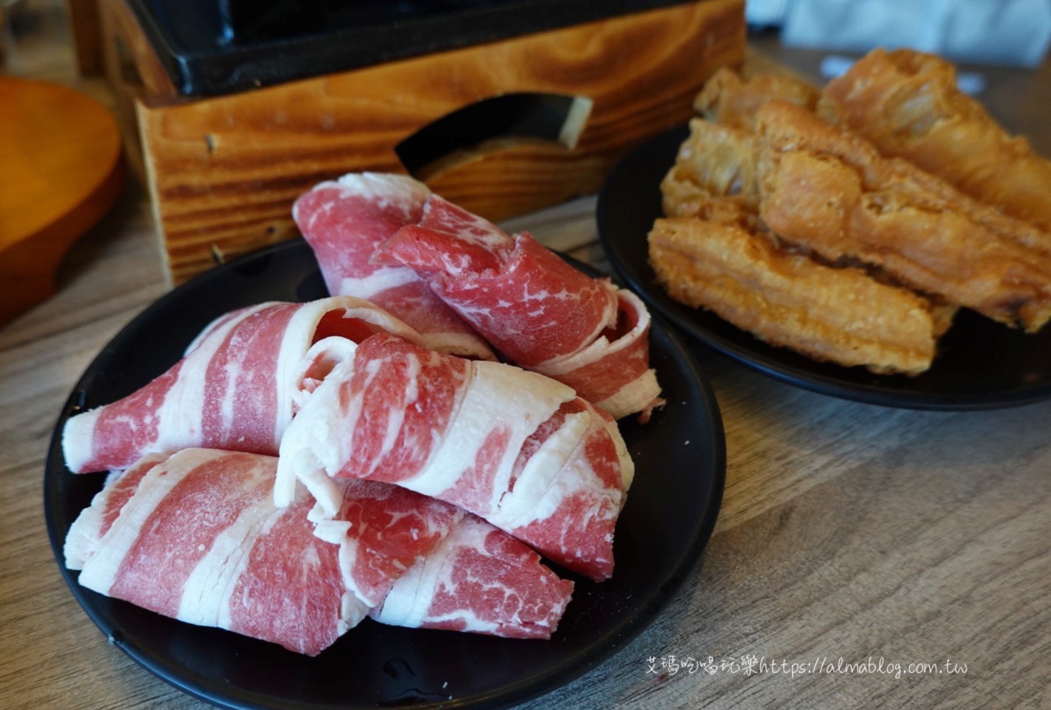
In this picture, how far from the camera is the fried golden food piece at (793, 296) in millimetres?
Answer:
351
How much extra distance from the camera does the surface at (864, 194) have compared with the surface at (501, 469) in millimetres?
Answer:
67
Depth-wise, the surface at (1021, 371) or the surface at (374, 395): which comes first?
Answer:
surface at (374, 395)
Taking 130 millimeters as the threshold, is the sliced pork belly roll at (295, 562) beyond it from the camera? (yes/no)
Answer:
Yes.
